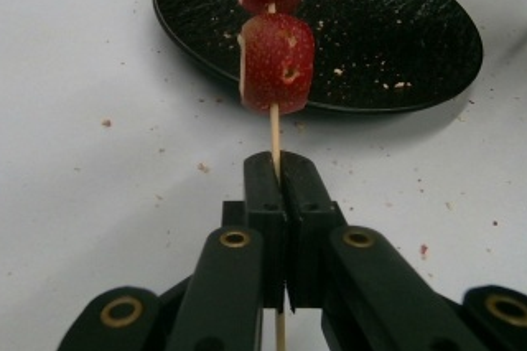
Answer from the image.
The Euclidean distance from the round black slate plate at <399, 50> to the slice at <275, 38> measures 6.8 inches.
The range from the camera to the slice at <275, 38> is 3.4 inches.
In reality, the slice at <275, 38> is 0.7 inches wide.
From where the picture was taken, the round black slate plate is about 8.9 inches away.
